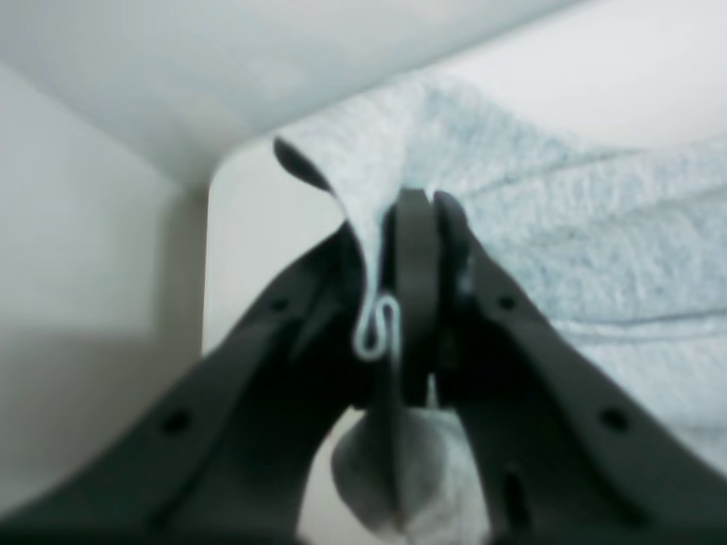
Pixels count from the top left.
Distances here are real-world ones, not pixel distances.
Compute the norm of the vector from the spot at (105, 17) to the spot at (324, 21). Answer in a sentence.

My estimate is 21.2 cm.

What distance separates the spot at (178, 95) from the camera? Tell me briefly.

59.0 cm from the camera.

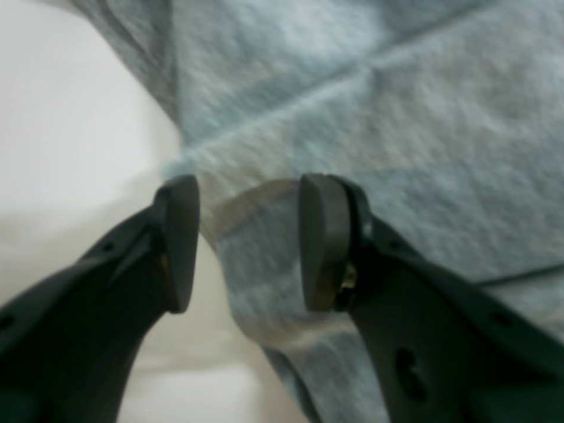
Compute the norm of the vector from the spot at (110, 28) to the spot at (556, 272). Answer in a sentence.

My estimate is 20.6 cm.

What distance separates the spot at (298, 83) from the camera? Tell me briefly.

12.7 cm from the camera.

